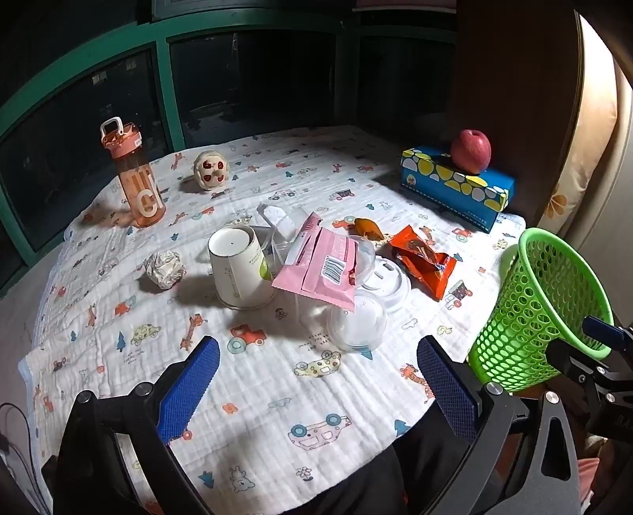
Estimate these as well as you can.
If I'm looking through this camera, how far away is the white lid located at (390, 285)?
285 mm or so.
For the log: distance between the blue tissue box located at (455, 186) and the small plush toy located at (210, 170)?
Somewhere around 492 mm.
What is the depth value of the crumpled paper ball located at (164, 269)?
Its depth is about 283 mm.
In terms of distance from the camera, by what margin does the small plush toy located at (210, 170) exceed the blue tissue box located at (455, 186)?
Roughly 76 mm farther from the camera.
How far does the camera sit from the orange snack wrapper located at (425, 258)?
Somewhere near 306 mm.
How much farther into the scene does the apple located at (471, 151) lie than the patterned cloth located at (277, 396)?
Looks like 116 mm.
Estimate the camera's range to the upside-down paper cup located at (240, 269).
244 mm or so.
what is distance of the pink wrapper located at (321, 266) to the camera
Maybe 240 mm.
